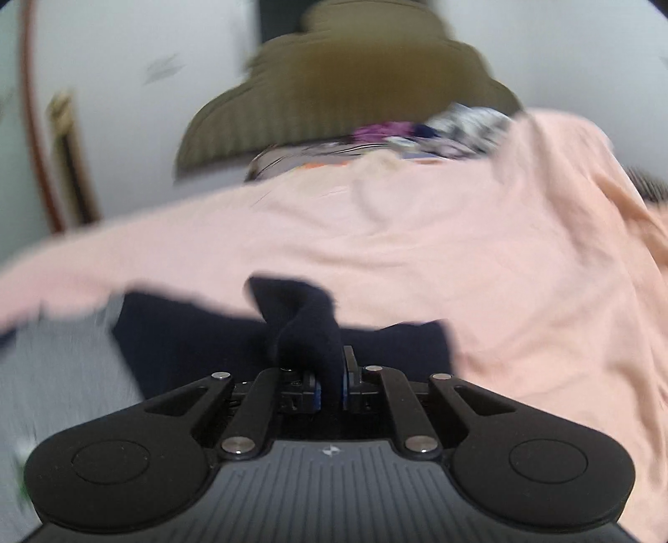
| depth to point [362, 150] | 1.070 m |
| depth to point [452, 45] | 1.290 m |
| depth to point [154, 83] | 1.031 m |
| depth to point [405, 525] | 0.036 m |
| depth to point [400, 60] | 1.270 m |
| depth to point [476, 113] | 0.946 m |
